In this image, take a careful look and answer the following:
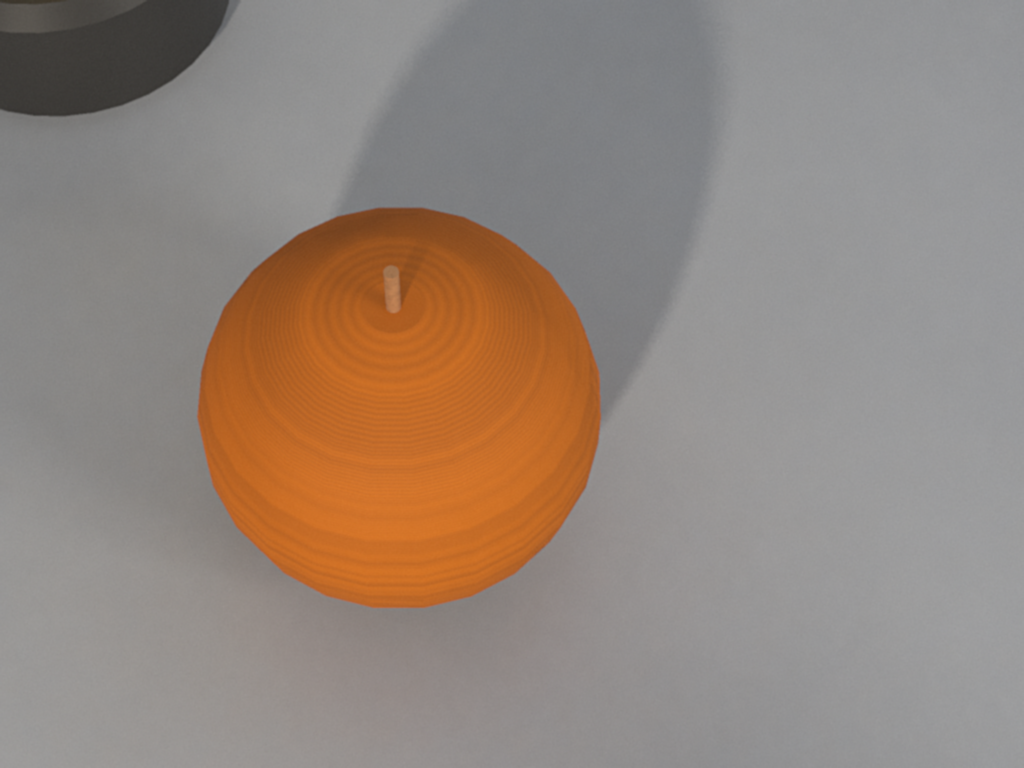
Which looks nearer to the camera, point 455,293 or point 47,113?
point 455,293

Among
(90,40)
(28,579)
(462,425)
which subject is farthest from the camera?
(90,40)

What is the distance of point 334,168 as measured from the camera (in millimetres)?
427

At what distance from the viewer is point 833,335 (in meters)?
0.407

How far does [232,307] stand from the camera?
34.7 centimetres

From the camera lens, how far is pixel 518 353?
1.091 feet

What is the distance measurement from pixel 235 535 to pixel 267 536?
0.144 ft

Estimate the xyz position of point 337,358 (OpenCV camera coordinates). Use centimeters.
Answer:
(-2.9, -0.4, 32.7)

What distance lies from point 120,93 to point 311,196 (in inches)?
1.85

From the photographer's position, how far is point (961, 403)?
0.399 m

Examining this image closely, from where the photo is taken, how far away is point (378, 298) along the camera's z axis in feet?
1.087

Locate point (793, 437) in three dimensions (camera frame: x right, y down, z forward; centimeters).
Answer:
(5.5, 1.1, 39.5)

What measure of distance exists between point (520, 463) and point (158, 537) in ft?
0.284

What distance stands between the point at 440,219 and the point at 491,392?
37 millimetres

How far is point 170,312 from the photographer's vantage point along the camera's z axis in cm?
40.8

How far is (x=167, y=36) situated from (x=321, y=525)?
0.140m

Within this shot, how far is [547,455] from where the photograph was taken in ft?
1.101

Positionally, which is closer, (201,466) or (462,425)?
(462,425)

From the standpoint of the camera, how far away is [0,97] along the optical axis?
1.395 feet

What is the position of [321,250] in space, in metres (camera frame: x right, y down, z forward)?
(-0.032, -0.023, 0.341)

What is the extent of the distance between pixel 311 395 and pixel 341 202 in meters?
0.104

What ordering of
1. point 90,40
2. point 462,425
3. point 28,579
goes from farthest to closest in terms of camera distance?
point 90,40
point 28,579
point 462,425
